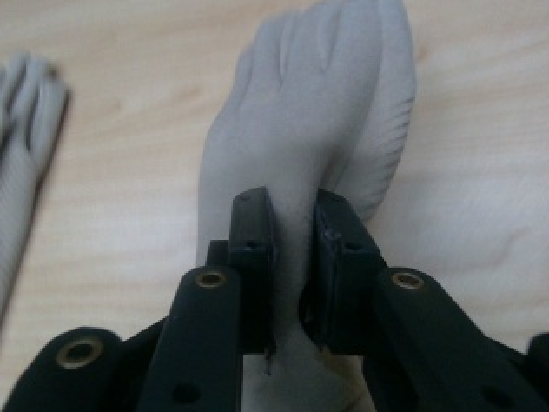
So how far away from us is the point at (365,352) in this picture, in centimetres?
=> Somewhere near 7.9 centimetres.
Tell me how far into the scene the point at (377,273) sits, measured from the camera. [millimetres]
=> Roughly 76 millimetres.
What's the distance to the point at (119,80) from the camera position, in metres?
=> Roughly 0.226 metres.
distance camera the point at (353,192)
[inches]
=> 4.4 inches, roughly.
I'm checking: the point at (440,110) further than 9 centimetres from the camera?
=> yes
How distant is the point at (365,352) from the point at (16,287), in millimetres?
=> It's about 173 millimetres.
